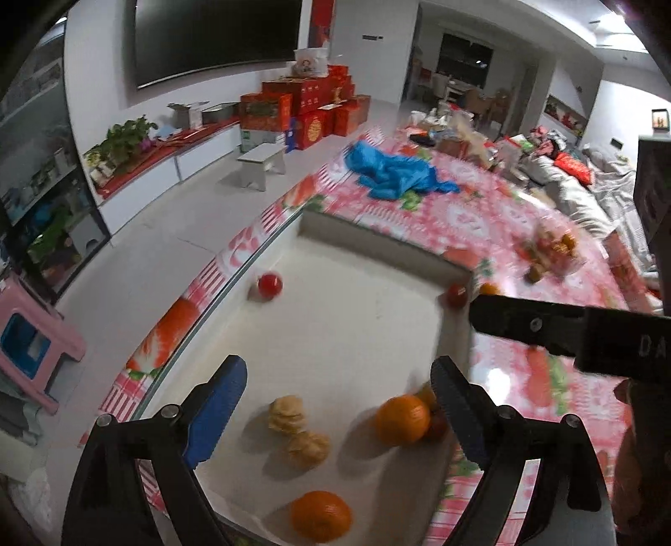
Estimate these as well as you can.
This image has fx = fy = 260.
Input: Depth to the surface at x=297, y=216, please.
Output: approximately 28.1 centimeters
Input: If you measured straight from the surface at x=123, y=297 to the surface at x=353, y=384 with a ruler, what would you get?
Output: approximately 112.8 centimeters
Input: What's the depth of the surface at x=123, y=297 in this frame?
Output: approximately 82.8 centimeters
